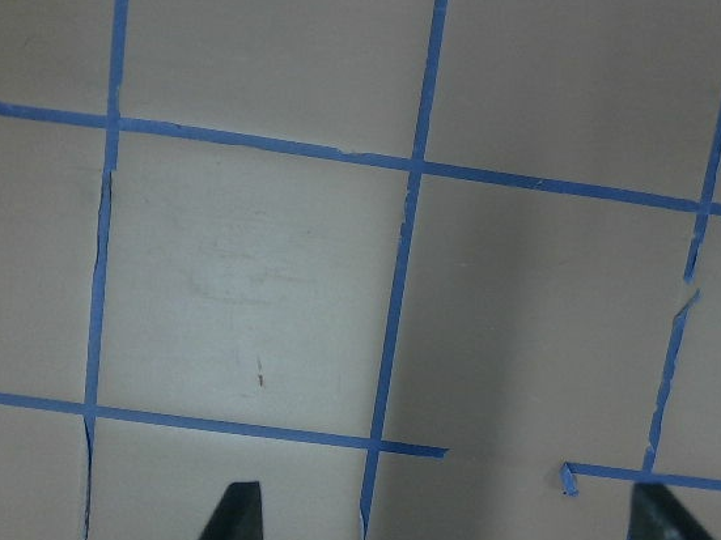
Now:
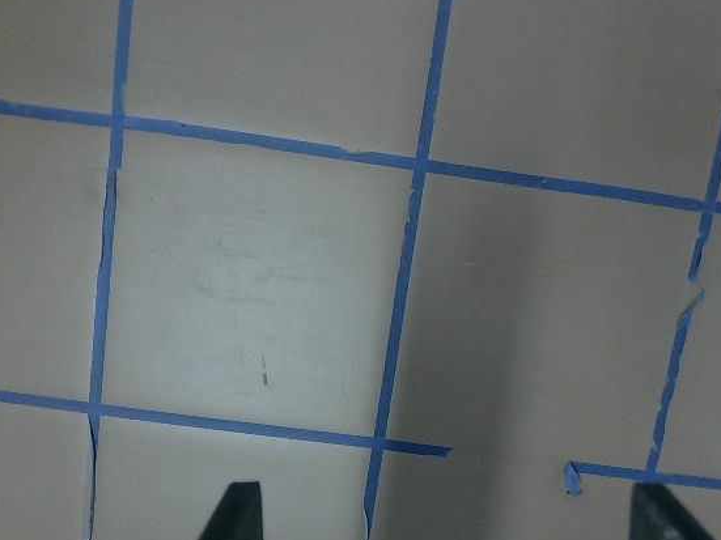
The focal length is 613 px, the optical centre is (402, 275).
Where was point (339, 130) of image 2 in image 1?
[335, 131]
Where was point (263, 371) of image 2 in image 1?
[259, 373]
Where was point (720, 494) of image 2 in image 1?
[716, 495]
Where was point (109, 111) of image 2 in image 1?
[104, 112]
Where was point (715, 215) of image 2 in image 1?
[710, 216]
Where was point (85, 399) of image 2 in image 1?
[80, 400]
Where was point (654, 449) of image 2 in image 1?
[650, 449]
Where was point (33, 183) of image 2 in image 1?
[28, 184]
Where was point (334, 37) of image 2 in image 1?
[329, 38]
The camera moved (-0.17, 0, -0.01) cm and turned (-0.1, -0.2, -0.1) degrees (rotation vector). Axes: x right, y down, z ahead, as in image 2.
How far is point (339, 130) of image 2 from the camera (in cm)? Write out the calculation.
In image 1: (335, 131)
Lens distortion: small
Without the rotation = (335, 131) rotated by (0.1, 0.2, 0.1) degrees = (337, 130)
Parallax in x = 337 − 339 = -2 px, too small to triangulate
Depth by eye ≈ 47.1 cm
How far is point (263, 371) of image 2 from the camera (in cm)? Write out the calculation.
In image 1: (259, 373)
Lens distortion: small
Without the rotation = (259, 373) rotated by (0.1, 0.2, 0.1) degrees = (261, 372)
Parallax in x = 261 − 263 = -2 px, too small to triangulate
Depth by eye ≈ 50.6 cm
